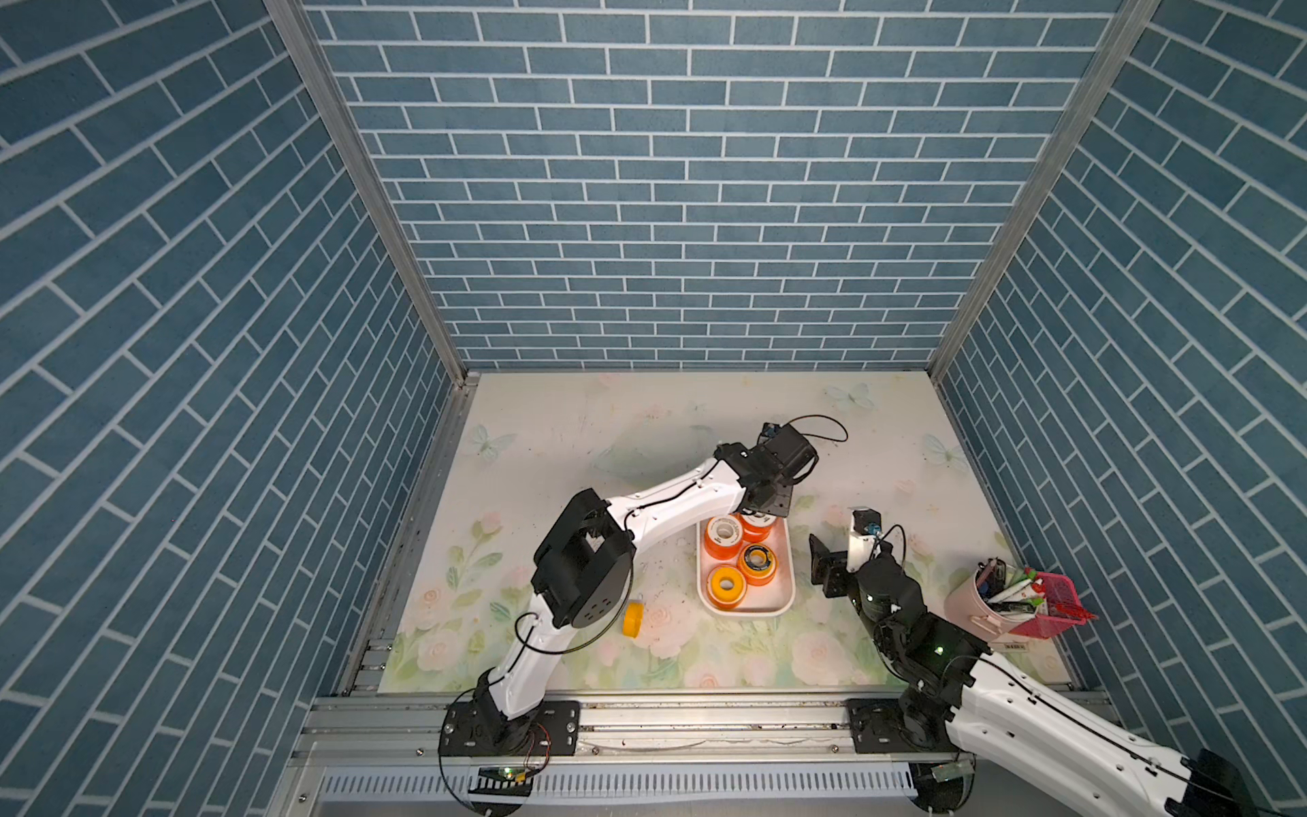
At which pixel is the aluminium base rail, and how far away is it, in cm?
(863, 724), 75.0 cm
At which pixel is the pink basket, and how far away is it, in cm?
(1057, 622), 79.4 cm
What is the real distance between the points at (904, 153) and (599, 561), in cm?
85.3
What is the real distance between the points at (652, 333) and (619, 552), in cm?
76.3
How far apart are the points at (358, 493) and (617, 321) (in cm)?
61.4
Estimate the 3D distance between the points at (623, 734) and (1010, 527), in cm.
83.8
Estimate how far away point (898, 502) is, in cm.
102.4
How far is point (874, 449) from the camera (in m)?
1.110
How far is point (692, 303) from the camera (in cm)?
111.6
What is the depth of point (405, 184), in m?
0.911
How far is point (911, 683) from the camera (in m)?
0.611
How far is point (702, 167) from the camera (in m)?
0.893
